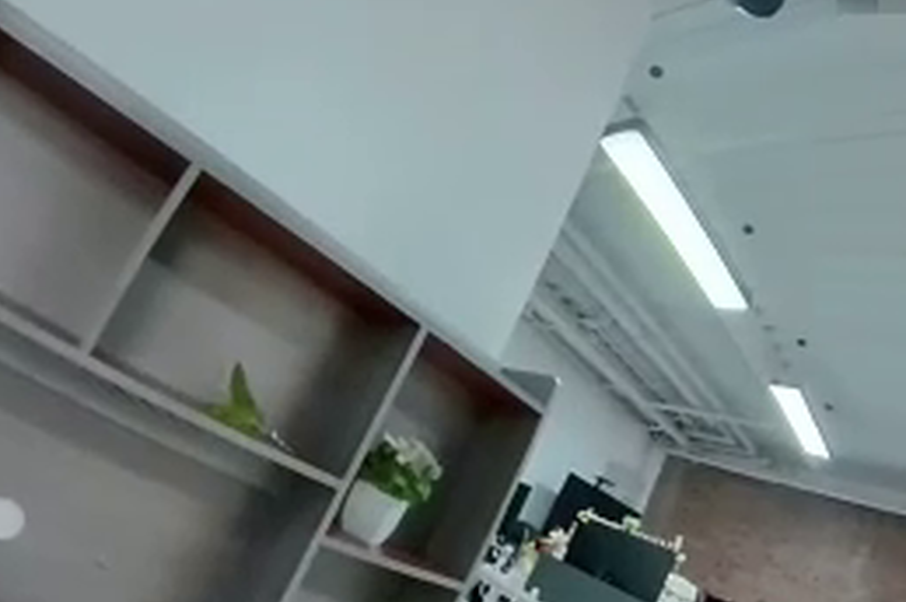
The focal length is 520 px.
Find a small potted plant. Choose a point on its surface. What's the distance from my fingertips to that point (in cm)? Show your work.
Where the fingertips would meet: pixel (456, 594), depth ≈ 11.0 cm
Small potted plant: pixel (404, 470), depth ≈ 64.7 cm
Ahead = object depth - fingertip depth = 64.7 - 11.0 = 53.7 cm
Right of the fingertips ≈ -2.8 cm
Down from the fingertips ≈ 9.4 cm
Distance = √(ahead² + right² + down²) = √(53.7² + (-2.8)² + 9.4²) = 54.6 cm
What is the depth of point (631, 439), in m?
5.41
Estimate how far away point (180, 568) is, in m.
0.61
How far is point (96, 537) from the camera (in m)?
0.55
